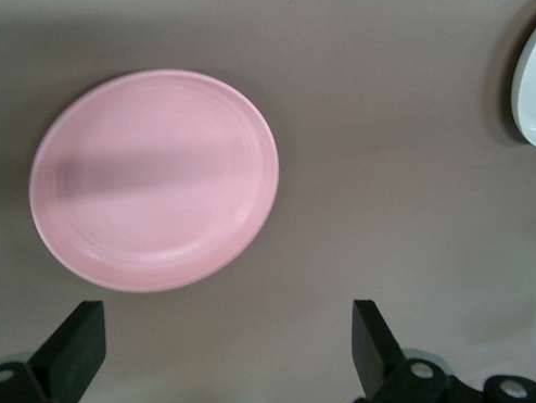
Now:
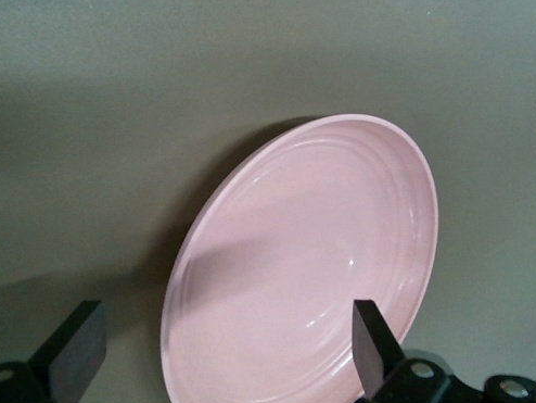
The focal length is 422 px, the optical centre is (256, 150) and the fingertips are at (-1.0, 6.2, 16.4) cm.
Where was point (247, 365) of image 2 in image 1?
[118, 230]
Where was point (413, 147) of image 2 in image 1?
[243, 99]
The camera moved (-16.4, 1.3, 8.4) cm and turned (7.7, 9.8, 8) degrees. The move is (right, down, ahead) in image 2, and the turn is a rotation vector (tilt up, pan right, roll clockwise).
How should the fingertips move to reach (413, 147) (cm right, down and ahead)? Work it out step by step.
In image 1: (243, 99)
Lens distortion: small
With the camera's turn undone = (243, 99) rotated by (-7.7, -9.8, -8) degrees = (167, 163)
Shift in x = 167 − 413 = -246 px
Pixels from centre = 167 − 256 = -89 px
Depth = (focal length × move right − pixels from centre × move ahead) ÷ shift = (422 × (-16.4) − (-89) × 8.4) ÷ (-246) = (-6920.8 − (-747.6)) ÷ (-246) = -6173.2 ÷ (-246) = 25.1 cm
Right of the camera = (x − centre x) × depth ÷ focal length = (413 − 256) × 25.1 ÷ 422 = 9.3 cm
Down from the camera = (y − centre y) × depth ÷ focal length = (147 − 150) × 25.1 ÷ 422 = -0.2 cm
From the fingertips = (right, down, depth) − fingertips = (9.3, -0.2, 25.1) − (-1.0, 6.2, 16.4) = (10.3, -6.4, 8.7) cm
Would the fingertips close on that exact spot? no
